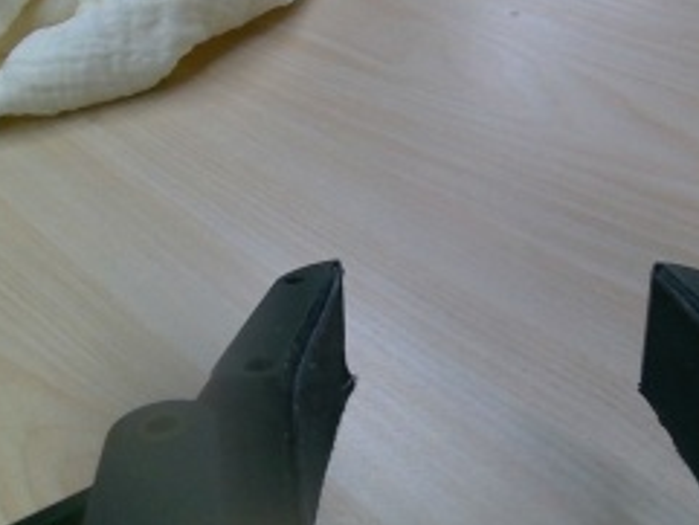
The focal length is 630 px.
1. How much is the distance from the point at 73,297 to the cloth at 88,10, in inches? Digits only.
4.9
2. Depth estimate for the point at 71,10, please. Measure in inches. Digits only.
10.4
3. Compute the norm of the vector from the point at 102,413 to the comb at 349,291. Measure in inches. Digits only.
Comb not visible.
